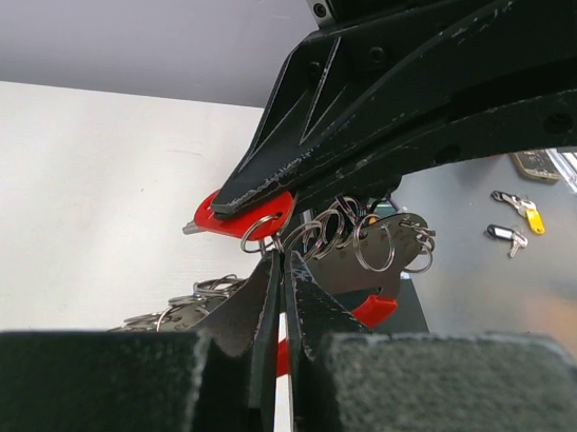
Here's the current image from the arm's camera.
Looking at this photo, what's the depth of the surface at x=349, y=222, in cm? I'd estimate 17.5 cm.
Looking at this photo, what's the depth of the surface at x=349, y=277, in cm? I'd estimate 17.2 cm.
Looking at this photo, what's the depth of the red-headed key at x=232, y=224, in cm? I'd estimate 14.7 cm.
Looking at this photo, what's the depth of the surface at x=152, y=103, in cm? I'd estimate 67.1 cm.
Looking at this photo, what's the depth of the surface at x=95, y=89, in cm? I'd estimate 72.4 cm.
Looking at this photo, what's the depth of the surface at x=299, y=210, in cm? I'd estimate 14.7 cm.
